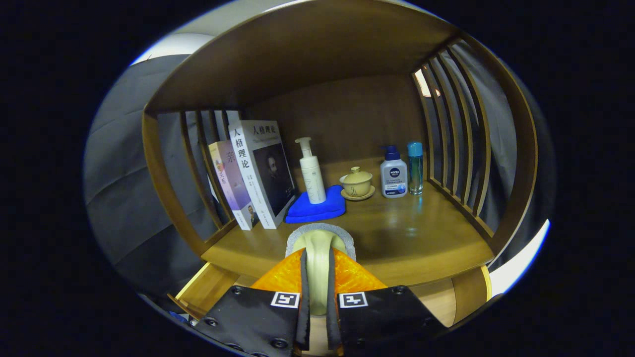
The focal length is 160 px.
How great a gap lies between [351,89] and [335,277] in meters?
0.462

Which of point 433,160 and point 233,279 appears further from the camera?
point 433,160

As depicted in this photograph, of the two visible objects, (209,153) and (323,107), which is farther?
(323,107)

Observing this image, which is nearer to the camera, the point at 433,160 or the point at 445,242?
the point at 445,242

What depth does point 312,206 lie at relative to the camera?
1.165 feet

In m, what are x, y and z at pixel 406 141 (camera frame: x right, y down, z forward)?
(0.228, -0.137, 0.383)

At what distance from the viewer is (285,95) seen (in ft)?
1.326

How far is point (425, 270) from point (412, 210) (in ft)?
0.540

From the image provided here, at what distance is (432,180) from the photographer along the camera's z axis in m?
0.364

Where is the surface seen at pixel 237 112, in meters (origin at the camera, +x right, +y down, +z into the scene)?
(-0.273, -0.270, 0.423)

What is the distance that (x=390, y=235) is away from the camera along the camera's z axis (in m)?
0.239

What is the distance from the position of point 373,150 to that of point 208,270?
521mm

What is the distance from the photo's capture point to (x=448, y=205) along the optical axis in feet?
0.861

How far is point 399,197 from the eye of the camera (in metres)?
0.353

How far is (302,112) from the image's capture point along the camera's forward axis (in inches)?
16.40

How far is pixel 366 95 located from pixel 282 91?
9.22 inches

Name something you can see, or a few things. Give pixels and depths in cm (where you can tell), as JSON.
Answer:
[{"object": "pulled-out drawer", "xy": [206, 292]}, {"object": "blue cap", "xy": [392, 154], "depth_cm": 31.9}, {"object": "slim blue bottle", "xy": [415, 166], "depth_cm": 32.0}, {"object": "blue cloth", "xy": [318, 207], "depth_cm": 34.2}, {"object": "white pump bottle", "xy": [311, 173], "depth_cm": 37.0}, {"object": "lidded yellow tea cup", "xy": [356, 182], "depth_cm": 35.7}]

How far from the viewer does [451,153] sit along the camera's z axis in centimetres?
23.9
